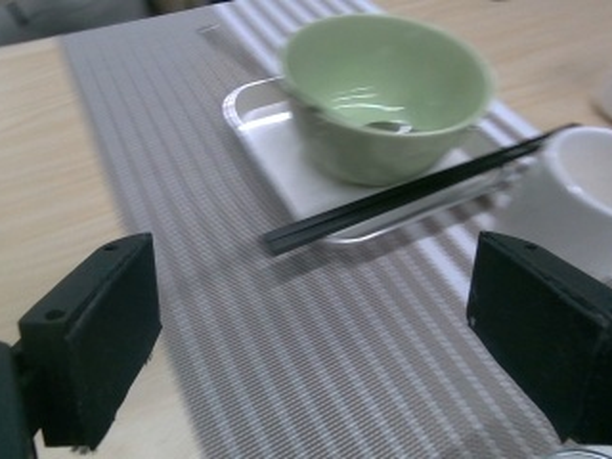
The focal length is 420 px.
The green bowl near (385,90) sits 29.5 cm from the camera.
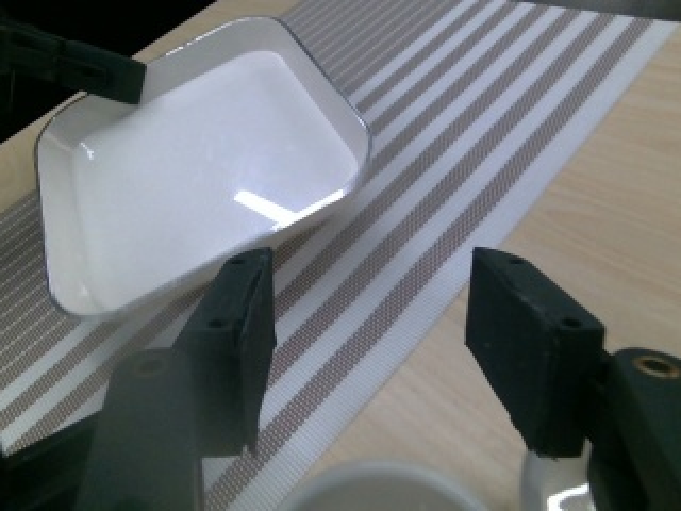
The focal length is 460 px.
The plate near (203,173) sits 23.2 cm from the camera.
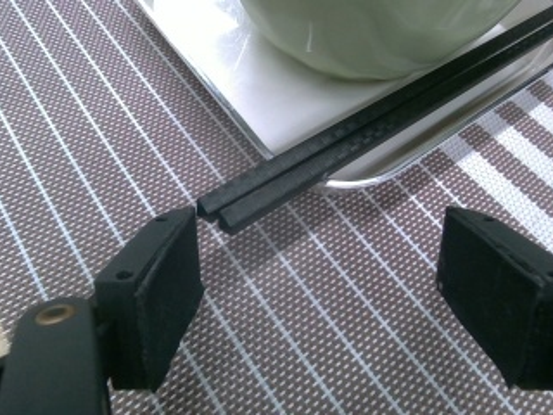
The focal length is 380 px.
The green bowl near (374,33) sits 10.7 cm from the camera.
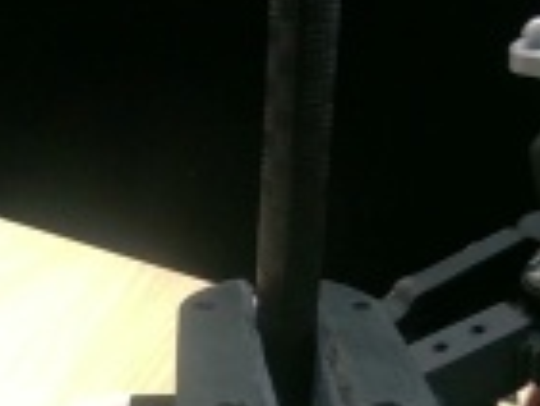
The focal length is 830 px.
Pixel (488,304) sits 21.9 cm from the camera.
